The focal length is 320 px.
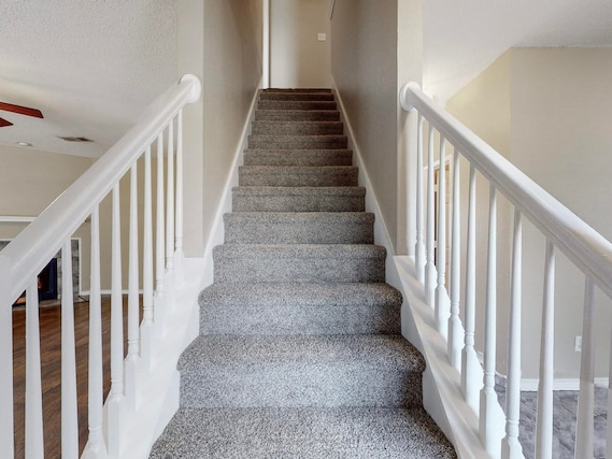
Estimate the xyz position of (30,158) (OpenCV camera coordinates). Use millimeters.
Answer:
(-4033, -1038, 4598)

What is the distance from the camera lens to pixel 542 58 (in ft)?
8.39

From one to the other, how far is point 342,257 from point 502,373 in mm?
1908

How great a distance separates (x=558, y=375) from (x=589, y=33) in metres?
2.55

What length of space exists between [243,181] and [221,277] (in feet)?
2.73

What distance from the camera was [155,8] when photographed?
5.82ft

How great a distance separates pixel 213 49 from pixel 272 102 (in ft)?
6.02

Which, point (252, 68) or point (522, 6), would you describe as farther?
point (252, 68)

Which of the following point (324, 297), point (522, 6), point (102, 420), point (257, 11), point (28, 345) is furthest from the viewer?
point (257, 11)

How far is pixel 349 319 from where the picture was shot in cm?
132

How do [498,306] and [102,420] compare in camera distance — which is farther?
[498,306]

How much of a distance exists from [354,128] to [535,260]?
1.73 metres

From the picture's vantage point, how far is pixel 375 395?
3.65 feet

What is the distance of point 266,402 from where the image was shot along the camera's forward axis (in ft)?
3.60

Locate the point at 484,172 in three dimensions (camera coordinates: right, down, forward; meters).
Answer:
(0.52, -0.17, 0.95)

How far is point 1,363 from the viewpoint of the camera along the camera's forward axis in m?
0.47

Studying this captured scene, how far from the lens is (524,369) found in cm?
251

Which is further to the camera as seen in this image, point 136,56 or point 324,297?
point 136,56

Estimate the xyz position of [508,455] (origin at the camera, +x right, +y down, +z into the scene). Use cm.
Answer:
(50, 56, 81)

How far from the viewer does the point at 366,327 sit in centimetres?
133

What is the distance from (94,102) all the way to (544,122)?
396cm

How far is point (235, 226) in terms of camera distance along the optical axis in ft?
5.74

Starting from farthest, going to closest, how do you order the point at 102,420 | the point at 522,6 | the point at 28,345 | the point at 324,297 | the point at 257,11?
the point at 257,11
the point at 522,6
the point at 324,297
the point at 102,420
the point at 28,345
